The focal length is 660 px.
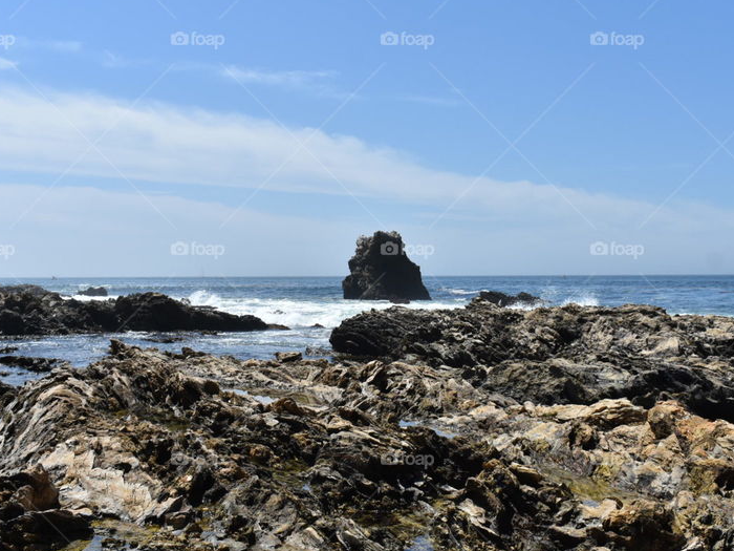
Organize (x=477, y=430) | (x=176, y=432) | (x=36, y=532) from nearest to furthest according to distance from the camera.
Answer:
(x=36, y=532) < (x=176, y=432) < (x=477, y=430)

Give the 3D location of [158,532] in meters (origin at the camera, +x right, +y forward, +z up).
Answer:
(-3.23, 10.44, -4.00)

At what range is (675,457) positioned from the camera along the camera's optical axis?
14344 millimetres

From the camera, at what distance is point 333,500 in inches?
481

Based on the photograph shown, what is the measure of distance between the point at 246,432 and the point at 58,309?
4644 cm

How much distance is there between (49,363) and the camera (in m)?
32.4

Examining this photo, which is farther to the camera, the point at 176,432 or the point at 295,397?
the point at 295,397

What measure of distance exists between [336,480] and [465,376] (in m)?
15.4

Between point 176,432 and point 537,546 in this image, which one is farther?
point 176,432

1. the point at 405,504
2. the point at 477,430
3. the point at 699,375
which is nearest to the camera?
the point at 405,504

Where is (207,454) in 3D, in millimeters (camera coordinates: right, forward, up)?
(-3172, 13324, -3571)

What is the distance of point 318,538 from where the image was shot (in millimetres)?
10471

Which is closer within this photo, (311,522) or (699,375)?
(311,522)

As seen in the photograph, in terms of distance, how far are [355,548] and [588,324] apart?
2556cm

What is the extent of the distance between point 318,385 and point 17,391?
1007cm

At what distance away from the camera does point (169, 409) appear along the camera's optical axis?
19.3 metres

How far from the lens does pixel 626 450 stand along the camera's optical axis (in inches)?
605

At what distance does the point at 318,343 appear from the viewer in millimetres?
45083

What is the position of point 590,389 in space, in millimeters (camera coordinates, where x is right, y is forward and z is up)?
(7526, 22098, -3848)

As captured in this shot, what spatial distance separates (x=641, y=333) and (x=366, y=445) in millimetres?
20444

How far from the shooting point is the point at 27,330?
51300 mm

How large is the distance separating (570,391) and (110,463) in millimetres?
15130

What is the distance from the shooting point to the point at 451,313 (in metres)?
41.1
